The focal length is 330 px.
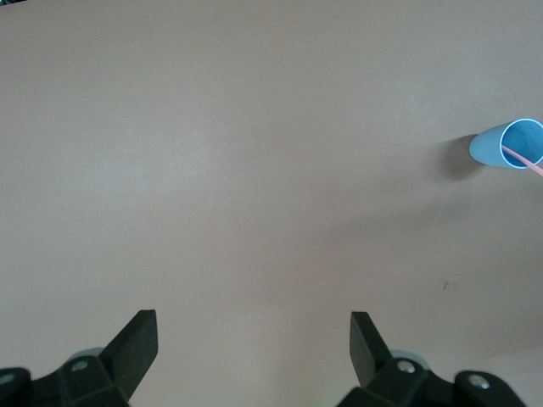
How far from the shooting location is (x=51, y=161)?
24.28 inches

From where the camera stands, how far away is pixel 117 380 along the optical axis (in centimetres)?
11.5

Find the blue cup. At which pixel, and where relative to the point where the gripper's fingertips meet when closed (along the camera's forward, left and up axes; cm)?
(508, 143), offset (41.6, -42.8, 17.5)

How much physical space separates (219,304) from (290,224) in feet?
0.704

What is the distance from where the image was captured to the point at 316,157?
0.616 m

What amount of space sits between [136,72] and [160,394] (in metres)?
0.640

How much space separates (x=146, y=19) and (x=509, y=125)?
63.8cm

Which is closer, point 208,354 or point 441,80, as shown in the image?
point 441,80

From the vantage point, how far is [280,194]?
2.050 feet

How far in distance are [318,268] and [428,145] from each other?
0.313 m

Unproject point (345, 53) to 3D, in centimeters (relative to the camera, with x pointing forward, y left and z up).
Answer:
(59.4, -13.0, 27.8)

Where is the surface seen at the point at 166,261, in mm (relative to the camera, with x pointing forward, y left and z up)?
(641, 210, -106)

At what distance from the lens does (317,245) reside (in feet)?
2.090

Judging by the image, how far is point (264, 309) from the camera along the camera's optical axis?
2.143ft

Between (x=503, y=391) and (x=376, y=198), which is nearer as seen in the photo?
(x=503, y=391)

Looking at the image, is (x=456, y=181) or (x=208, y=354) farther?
(x=208, y=354)

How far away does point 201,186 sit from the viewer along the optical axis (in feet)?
2.043

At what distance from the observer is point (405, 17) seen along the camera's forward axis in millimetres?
586
